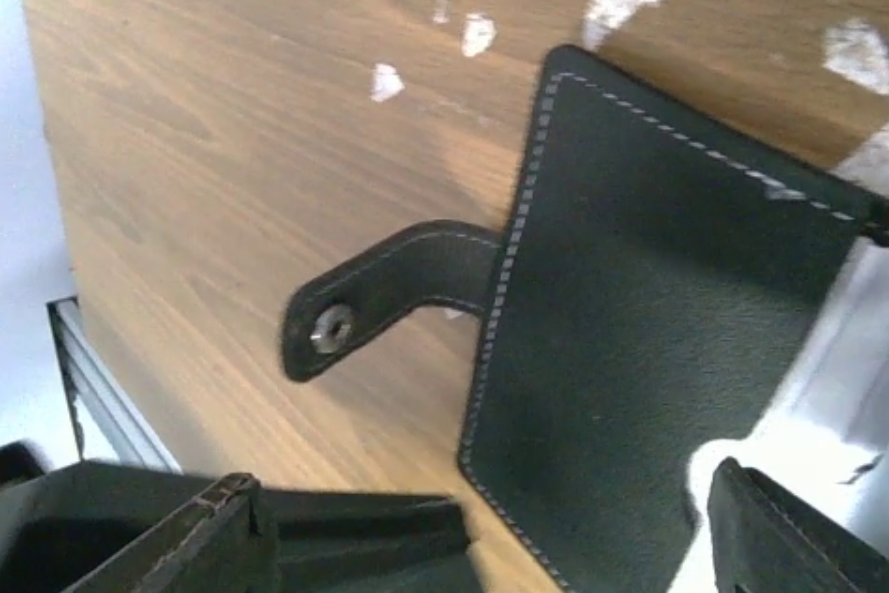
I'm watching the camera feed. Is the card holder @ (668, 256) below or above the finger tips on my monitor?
Above.
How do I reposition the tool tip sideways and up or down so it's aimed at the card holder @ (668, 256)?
Right by 2.7 centimetres / up by 2.2 centimetres.
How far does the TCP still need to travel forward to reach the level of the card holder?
About 3.1 centimetres.
